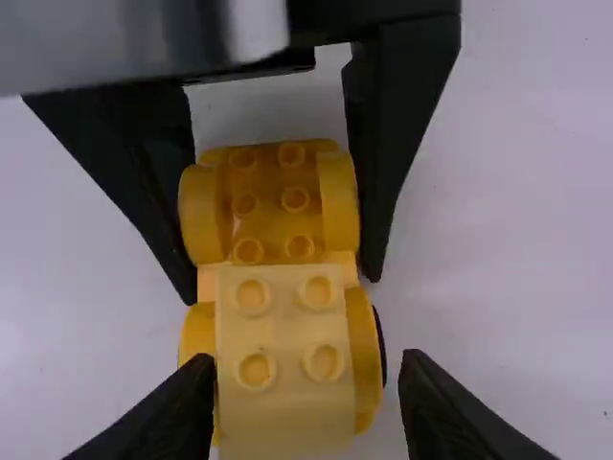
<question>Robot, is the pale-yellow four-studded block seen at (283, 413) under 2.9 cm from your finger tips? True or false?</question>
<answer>True.</answer>
